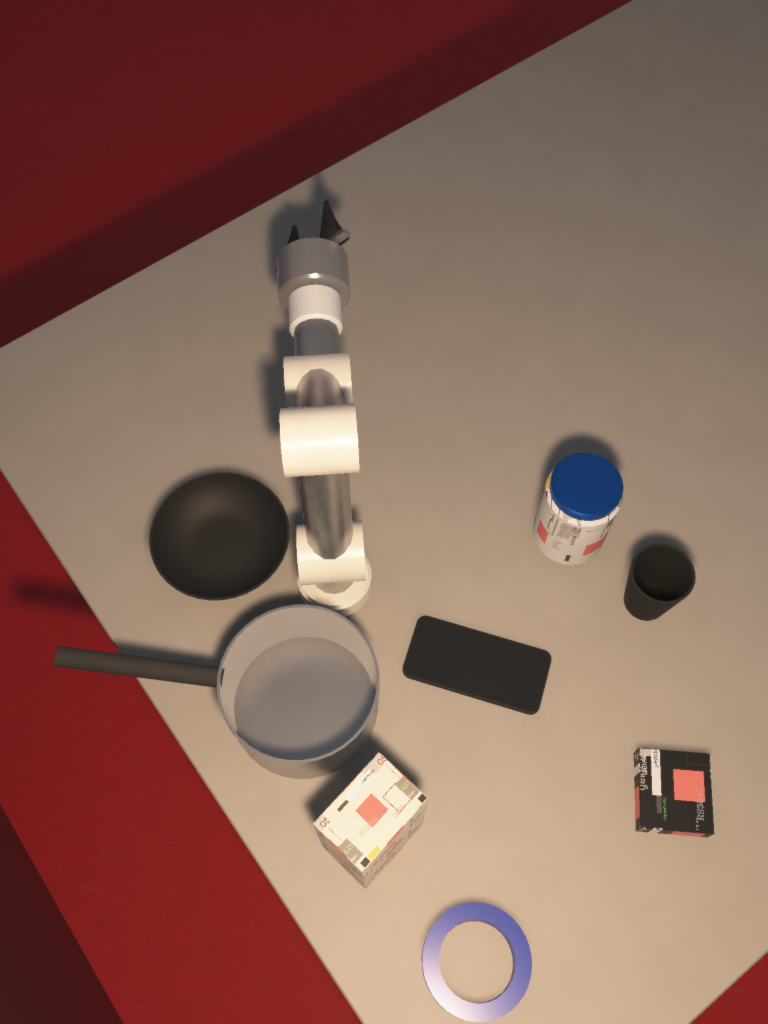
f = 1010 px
In terms of distance from the camera, does the surface at [3, 87] exceed the box @ [673, 792]?
A) Yes
B) No
A) Yes
What's the camera's distance to the jar @ [577, 508]?
A) 1091 millimeters
B) 549 millimeters
A) 1091 millimeters
Find the depth of the surface at [326, 783].
A) 2440 millimeters
B) 1635 millimeters
C) 3640 millimeters
D) 1096 millimeters
D) 1096 millimeters
How distant is the surface at [3, 87] from the jar @ [577, 508]?
A) 4317 millimeters
B) 1145 millimeters
C) 590 millimeters
D) 2224 millimeters
D) 2224 millimeters
What depth does the camera see the surface at [458, 1006] at?
A) 1452 millimeters
B) 979 millimeters
B) 979 millimeters
